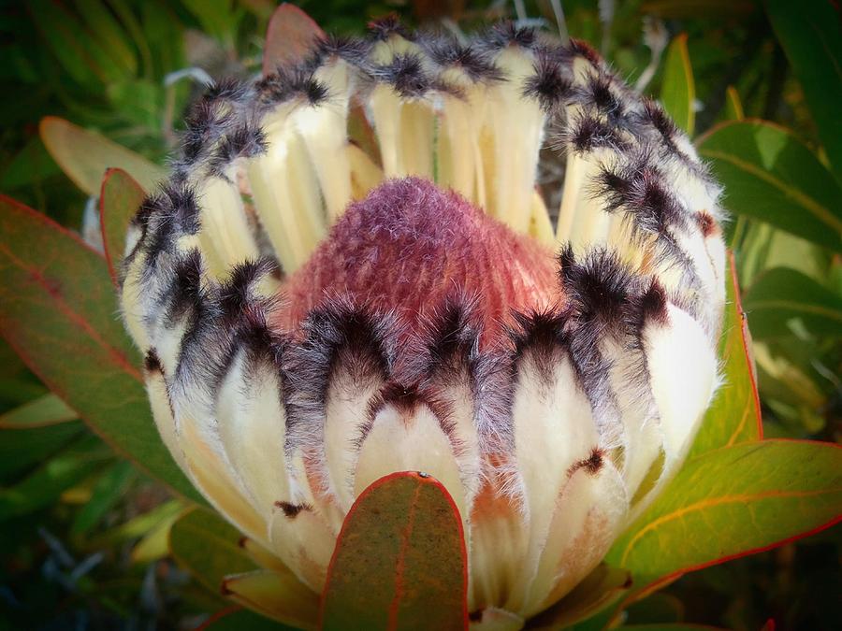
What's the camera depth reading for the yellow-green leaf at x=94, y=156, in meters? ~0.20 metres
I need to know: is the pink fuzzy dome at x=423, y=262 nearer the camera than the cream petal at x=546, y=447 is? No
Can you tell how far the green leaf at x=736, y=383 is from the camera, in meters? ~0.15 metres
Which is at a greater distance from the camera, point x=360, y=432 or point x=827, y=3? Point x=827, y=3
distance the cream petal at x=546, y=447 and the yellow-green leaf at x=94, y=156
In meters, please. ~0.12 metres
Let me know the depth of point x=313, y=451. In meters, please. ~0.13 metres
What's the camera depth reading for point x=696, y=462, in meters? ~0.15 metres
